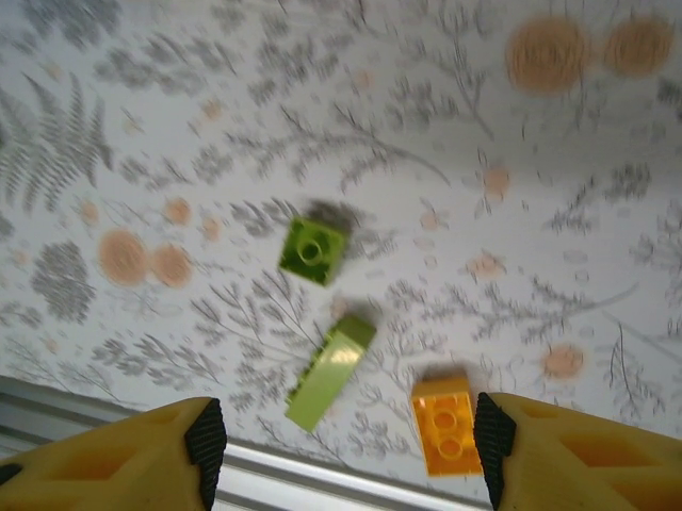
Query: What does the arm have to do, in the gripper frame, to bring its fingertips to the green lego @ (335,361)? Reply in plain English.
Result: It's 0.5 cm to the left, 7.7 cm down and 11.3 cm forward in the gripper's frame.
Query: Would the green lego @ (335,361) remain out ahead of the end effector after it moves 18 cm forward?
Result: Nope
